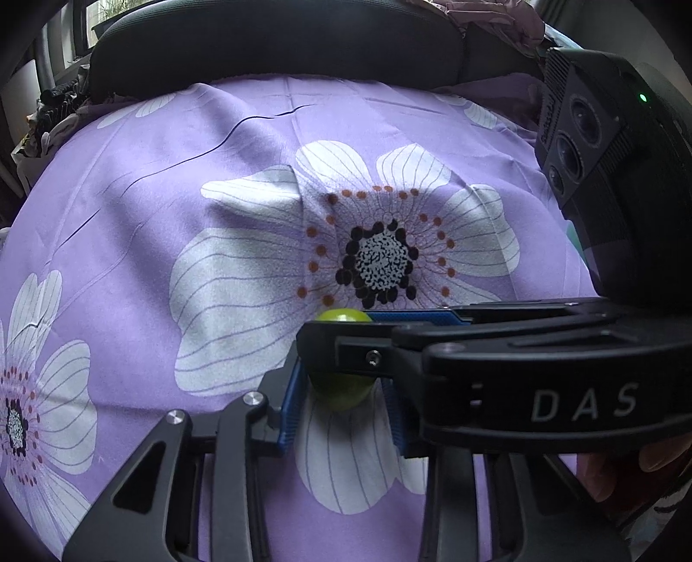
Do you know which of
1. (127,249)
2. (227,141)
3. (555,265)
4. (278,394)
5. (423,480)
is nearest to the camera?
(278,394)

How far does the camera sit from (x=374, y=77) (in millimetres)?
370

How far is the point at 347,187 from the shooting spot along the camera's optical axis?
5.90 inches

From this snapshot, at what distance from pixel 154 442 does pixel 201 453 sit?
0.016 meters

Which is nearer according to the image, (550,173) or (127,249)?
(550,173)

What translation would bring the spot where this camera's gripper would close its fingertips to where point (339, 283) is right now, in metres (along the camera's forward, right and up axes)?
(0.008, -0.004, 0.035)

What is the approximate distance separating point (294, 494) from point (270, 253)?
113mm

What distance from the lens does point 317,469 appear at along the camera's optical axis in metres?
0.089

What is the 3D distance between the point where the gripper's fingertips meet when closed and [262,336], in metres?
0.043

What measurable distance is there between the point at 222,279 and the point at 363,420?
0.092 m

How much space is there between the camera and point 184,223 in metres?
0.121

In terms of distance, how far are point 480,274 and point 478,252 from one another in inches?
0.60

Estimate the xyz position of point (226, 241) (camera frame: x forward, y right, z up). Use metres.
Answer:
(0.124, -0.061, 0.021)

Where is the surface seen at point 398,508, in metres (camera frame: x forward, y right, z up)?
(0.088, 0.024, -0.104)

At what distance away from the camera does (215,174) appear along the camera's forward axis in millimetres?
171

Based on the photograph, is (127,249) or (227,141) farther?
(227,141)

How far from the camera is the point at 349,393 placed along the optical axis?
0.327ft

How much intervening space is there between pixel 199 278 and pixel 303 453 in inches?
3.45

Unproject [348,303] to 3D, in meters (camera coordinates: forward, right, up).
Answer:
(0.138, 0.001, -0.010)

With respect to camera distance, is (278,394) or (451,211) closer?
(278,394)

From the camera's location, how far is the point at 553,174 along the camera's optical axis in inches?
3.56

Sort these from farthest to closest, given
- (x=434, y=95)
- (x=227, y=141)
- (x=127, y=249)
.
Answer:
(x=434, y=95), (x=227, y=141), (x=127, y=249)

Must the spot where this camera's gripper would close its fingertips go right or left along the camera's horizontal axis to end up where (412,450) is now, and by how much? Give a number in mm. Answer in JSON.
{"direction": "right", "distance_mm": 19}

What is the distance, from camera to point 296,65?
32.9 centimetres

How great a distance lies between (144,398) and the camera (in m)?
0.087

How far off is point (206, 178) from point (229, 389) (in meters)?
0.150

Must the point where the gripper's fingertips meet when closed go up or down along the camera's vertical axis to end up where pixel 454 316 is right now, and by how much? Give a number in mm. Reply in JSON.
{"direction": "up", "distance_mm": 20}
